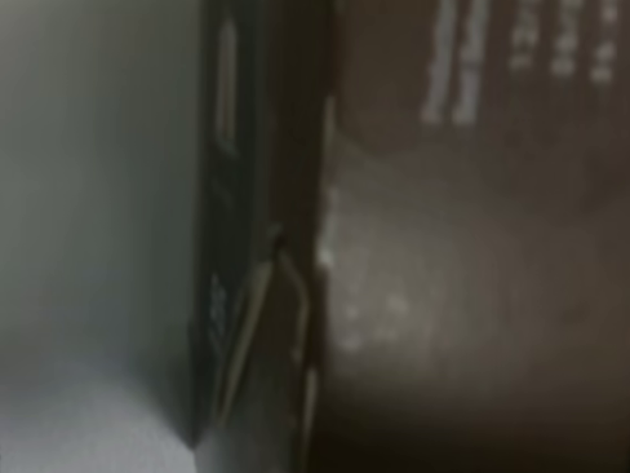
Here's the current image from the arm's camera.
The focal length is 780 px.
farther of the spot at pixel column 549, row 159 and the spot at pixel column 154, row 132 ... the spot at pixel column 154, row 132
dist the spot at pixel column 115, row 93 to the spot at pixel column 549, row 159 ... 8 cm
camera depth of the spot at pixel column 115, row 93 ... 12 cm
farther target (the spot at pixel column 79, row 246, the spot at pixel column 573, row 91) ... the spot at pixel column 79, row 246
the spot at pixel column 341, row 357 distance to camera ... 6 cm
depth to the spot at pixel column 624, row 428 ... 7 cm
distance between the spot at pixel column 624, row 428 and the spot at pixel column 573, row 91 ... 3 cm
